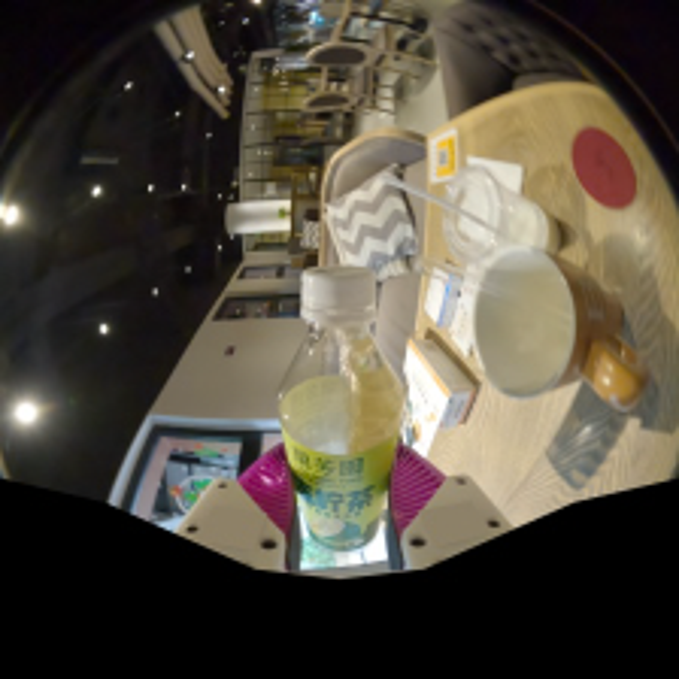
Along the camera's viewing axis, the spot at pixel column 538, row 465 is 205 mm out.
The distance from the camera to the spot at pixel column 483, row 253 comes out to 180 mm.
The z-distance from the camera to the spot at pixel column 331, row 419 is 93 mm.
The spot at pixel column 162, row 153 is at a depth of 2304 mm.
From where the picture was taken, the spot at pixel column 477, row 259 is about 188 mm away.
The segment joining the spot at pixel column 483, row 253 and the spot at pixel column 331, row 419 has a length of 174 mm.
